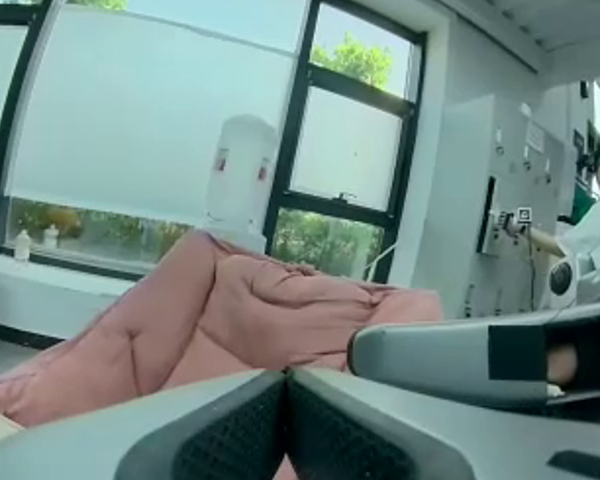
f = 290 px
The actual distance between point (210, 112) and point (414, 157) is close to 1.48 meters.
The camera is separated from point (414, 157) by 2.11 meters.
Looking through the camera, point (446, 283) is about 1.68 meters away.
